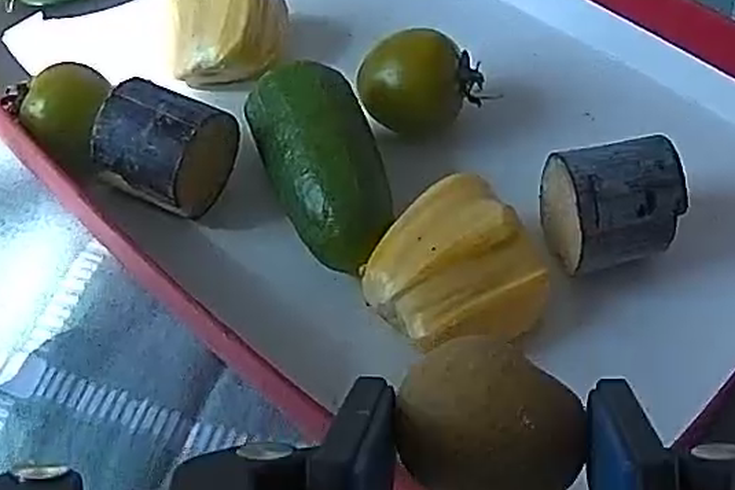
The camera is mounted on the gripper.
**Question:** From the camera, which is not to the right of the other, the dark green avocado at column 318, row 165 or the yellow ribbed fruit at column 459, row 261?
**Answer:** the dark green avocado

**Question:** Suppose the dark green avocado at column 318, row 165 was accidentally set down in the yellow ribbed fruit at column 459, row 261's spot. To return it, should it go left or right in this view?
**Answer:** left

